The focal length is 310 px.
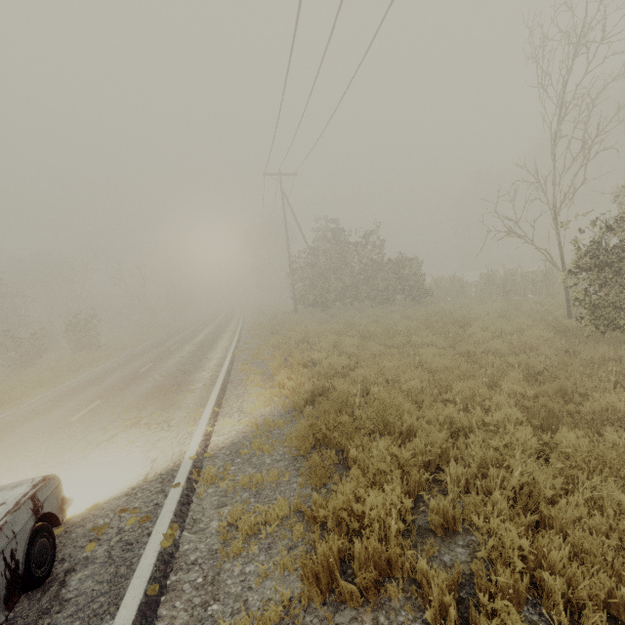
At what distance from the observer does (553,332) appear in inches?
348

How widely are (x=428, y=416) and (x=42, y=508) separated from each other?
5.16m

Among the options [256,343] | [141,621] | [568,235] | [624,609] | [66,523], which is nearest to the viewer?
[624,609]

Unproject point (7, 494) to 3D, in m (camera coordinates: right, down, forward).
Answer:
(-3.14, 1.87, 3.21)

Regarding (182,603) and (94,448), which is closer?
(182,603)

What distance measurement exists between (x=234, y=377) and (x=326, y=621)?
8.40 metres

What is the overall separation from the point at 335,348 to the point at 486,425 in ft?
25.4

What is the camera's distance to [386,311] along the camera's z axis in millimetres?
18359

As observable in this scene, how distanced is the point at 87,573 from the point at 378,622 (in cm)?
300

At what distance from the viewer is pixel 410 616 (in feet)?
8.32

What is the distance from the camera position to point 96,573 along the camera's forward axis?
327 cm

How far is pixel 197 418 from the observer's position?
23.4 feet

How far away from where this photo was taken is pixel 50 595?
3.08 metres

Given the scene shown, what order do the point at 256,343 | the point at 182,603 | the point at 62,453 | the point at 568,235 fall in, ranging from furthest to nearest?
the point at 568,235 → the point at 256,343 → the point at 62,453 → the point at 182,603

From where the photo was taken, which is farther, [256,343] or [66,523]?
[256,343]

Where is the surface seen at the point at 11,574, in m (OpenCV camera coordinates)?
(-2.59, 2.25, 2.69)

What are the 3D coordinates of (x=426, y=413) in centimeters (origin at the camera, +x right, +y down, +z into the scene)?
(194, 173, 534)

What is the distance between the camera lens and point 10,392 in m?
14.7

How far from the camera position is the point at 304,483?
14.5 feet

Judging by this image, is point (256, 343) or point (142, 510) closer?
point (142, 510)

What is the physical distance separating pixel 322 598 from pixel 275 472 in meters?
1.99

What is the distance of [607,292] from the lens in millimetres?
6730

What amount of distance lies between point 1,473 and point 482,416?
8670mm
